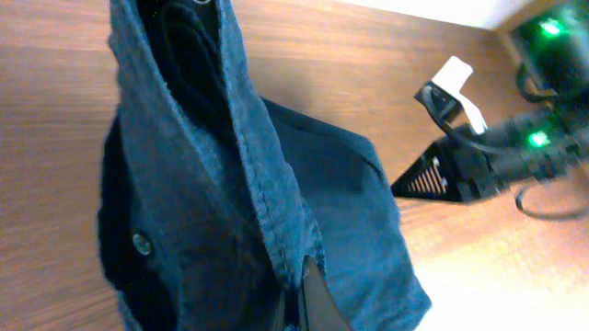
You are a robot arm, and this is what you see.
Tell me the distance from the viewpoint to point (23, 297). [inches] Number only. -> 8.5
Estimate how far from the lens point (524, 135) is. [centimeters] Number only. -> 24.0
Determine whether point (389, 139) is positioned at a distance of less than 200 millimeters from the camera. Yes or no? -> No
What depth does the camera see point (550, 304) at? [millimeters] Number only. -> 479
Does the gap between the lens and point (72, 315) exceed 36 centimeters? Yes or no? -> No
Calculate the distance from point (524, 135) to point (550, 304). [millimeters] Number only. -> 414
